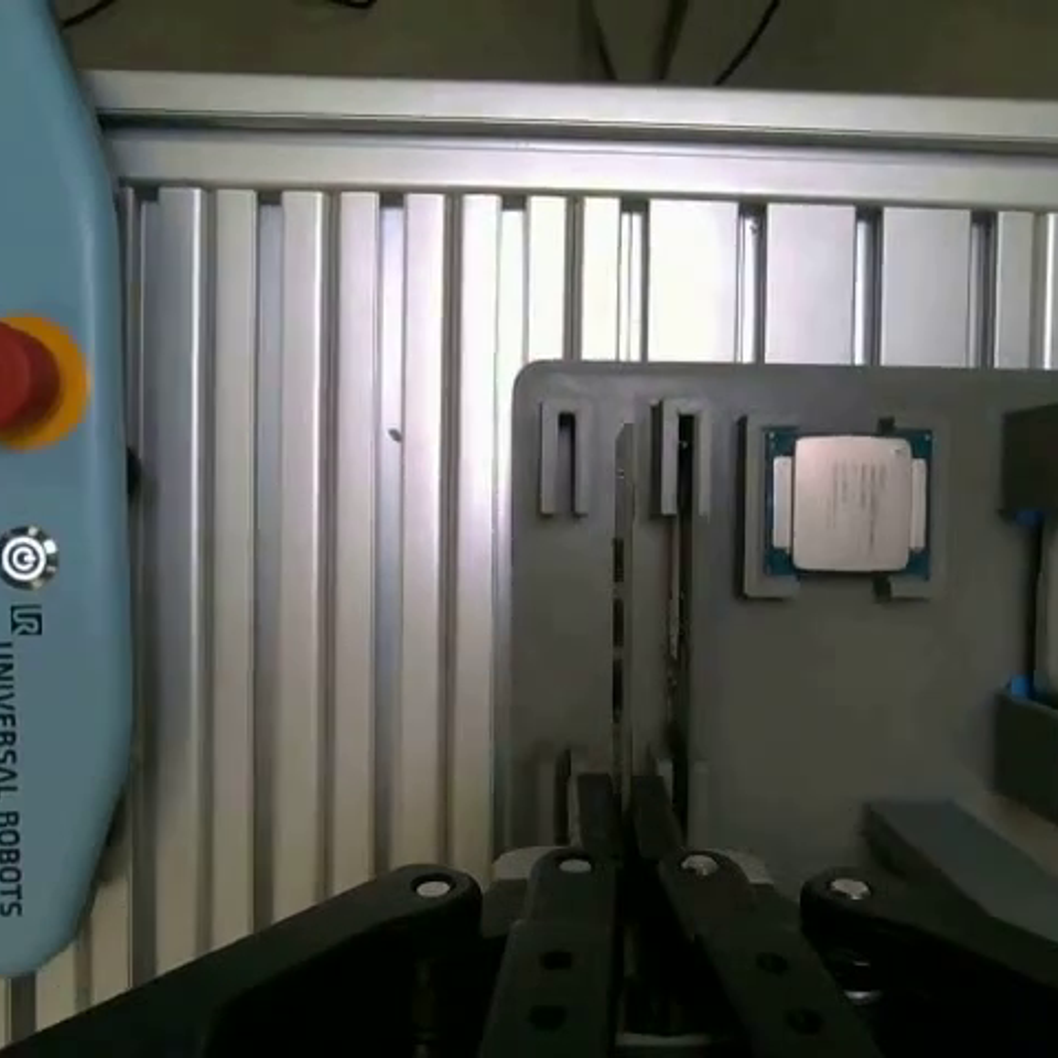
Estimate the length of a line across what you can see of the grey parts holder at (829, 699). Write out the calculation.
Real size ≈ 17.3 cm
Opposite edges: (511, 616), (1029, 634)
Apparent size = √((1029 − 511)² + (634 − 616)²) = 518 px
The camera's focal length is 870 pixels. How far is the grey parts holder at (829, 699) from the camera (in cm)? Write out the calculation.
Distance = focal length × real size ÷ apparent size = 870 × 17.3 ÷ 518 = 29.1 cm
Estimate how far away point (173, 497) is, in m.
0.286
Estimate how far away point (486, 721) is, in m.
0.291
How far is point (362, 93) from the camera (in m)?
0.283
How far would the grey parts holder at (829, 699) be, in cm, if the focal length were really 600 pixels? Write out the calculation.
Distance = focal length × real size ÷ apparent size = 600 × 17.3 ÷ 518 = 20.0 cm
